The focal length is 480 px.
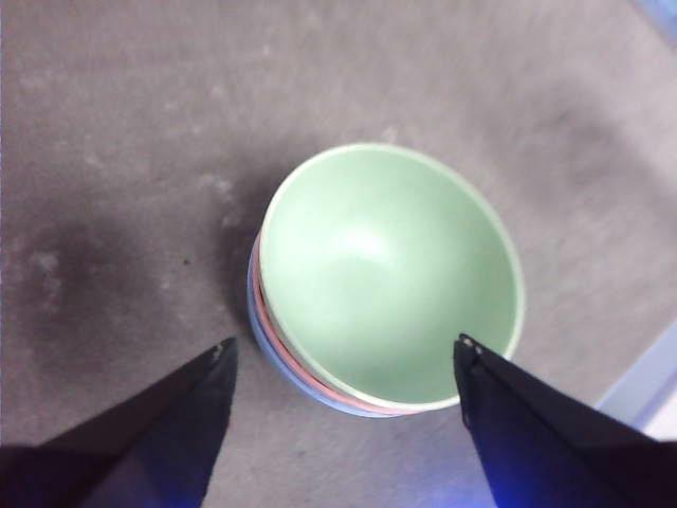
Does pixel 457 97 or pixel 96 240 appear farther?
pixel 457 97

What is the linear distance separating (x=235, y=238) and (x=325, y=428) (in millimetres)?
148

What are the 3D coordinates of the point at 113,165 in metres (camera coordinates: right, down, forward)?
(-0.165, -0.063, 0.342)

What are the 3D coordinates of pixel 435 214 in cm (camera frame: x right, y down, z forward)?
(5.9, -2.7, 32.0)

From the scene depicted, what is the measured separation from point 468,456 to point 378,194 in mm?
259

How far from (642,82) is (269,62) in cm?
53.3

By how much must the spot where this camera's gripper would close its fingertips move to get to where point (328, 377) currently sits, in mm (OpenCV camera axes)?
(-9, 34, 105)

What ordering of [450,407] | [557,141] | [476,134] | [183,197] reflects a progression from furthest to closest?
[557,141] > [476,134] > [183,197] > [450,407]

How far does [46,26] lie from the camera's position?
367 mm

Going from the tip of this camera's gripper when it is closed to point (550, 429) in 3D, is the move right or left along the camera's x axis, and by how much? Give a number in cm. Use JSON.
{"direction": "right", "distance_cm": 3.0}

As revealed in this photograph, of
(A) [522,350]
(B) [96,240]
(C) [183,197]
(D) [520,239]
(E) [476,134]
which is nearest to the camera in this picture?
(B) [96,240]

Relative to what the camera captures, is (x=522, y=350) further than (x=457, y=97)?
No

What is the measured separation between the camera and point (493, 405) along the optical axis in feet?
0.287

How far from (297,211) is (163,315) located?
0.376 feet

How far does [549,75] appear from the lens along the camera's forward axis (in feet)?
1.924

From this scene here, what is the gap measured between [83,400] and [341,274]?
17.5cm

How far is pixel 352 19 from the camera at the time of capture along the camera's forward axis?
49.8 centimetres

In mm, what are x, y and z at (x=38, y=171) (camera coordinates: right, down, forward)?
(-205, -55, 321)

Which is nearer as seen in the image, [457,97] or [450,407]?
[450,407]

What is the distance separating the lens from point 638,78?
66.1 centimetres

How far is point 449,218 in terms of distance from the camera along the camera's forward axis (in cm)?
31.7

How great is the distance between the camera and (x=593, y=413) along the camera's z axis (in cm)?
7.4

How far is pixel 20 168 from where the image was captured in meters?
0.318

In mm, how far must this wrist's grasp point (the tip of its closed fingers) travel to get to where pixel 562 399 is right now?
64

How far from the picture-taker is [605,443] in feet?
0.214

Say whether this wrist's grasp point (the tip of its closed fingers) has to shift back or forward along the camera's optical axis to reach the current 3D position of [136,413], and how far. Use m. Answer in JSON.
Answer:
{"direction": "back", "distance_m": 0.058}

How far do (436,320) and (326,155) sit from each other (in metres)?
0.134
